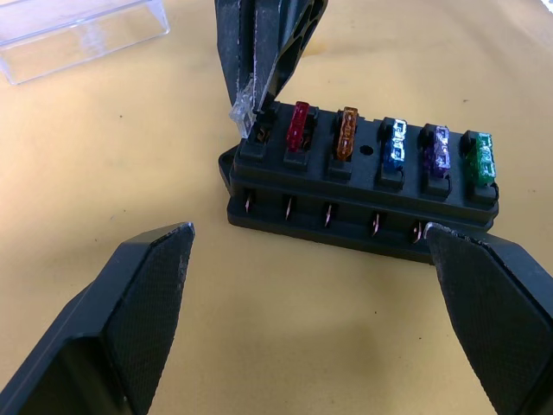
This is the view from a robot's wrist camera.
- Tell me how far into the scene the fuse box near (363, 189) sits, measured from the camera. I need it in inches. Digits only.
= 4.8
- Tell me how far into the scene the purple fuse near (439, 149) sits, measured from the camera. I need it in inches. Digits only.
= 4.9
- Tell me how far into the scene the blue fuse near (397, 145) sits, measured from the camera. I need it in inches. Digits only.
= 4.9
